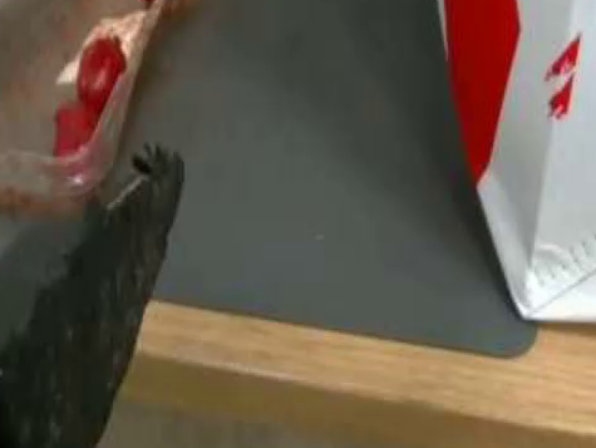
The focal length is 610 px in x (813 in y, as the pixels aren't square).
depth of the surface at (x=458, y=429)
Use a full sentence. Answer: The scene depth at the surface at (x=458, y=429) is 22.8 centimeters.
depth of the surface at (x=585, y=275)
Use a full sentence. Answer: The scene depth at the surface at (x=585, y=275) is 22.6 centimeters.
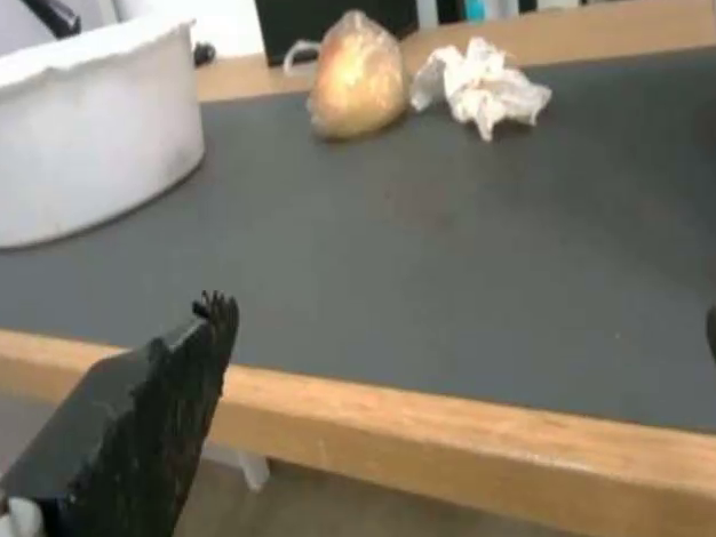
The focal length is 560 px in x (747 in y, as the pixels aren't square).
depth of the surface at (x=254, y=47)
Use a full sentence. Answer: The scene depth at the surface at (x=254, y=47) is 104.6 centimeters.
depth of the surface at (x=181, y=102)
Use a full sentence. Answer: The scene depth at the surface at (x=181, y=102) is 48.8 centimeters.
